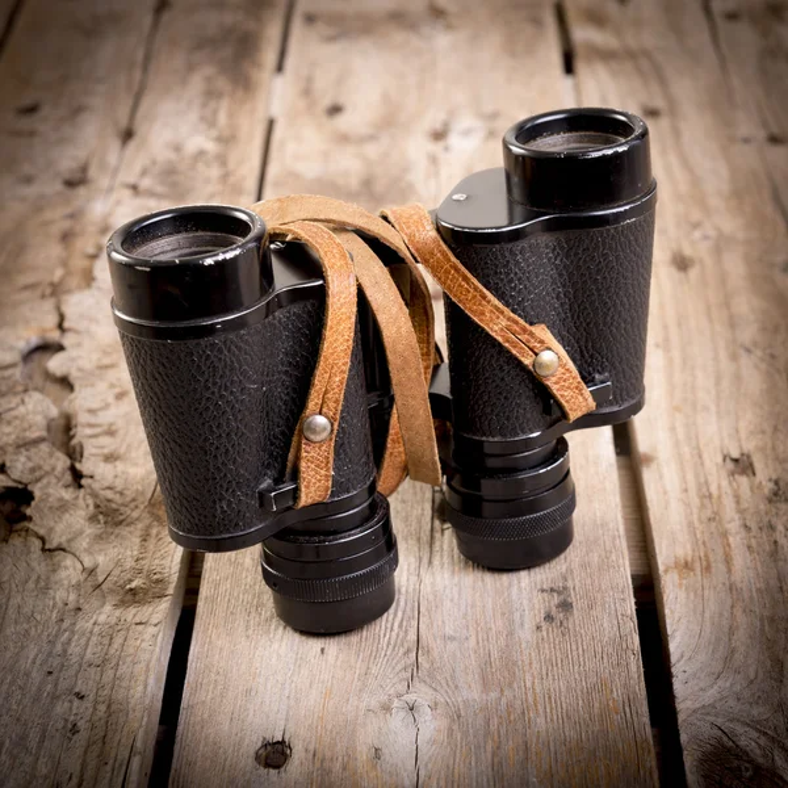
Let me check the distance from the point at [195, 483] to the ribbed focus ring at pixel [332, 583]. ~5.2 cm.
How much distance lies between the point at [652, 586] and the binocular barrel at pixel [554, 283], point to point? ~10.6 cm.
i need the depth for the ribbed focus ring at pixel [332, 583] ~52.4 cm.
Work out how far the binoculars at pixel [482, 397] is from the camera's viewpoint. ~53.0 cm.
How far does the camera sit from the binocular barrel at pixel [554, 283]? ~51.8 cm.
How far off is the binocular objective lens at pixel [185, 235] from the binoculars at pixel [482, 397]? ~9.6 cm.
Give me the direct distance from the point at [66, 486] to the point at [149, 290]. ~15.0 cm.
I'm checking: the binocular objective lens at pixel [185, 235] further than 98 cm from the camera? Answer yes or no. No.
